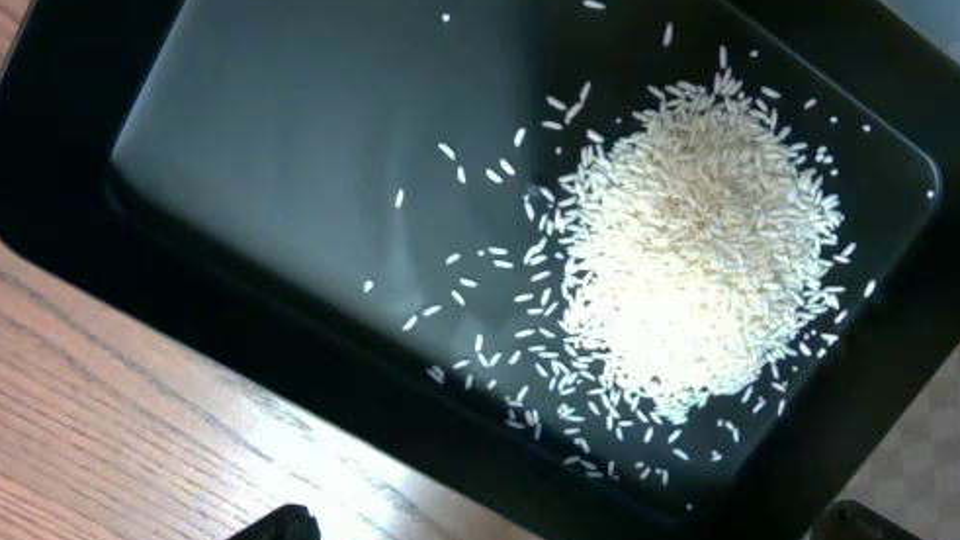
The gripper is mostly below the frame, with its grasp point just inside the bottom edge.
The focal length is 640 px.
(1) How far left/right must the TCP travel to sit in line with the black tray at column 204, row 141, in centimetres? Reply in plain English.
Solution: 11.7 cm left to line up with the black tray at column 204, row 141.
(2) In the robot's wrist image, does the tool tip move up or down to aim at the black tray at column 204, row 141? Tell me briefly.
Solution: Needs to go up.
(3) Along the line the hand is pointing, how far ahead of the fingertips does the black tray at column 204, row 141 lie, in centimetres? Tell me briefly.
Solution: 13.8 cm or so.
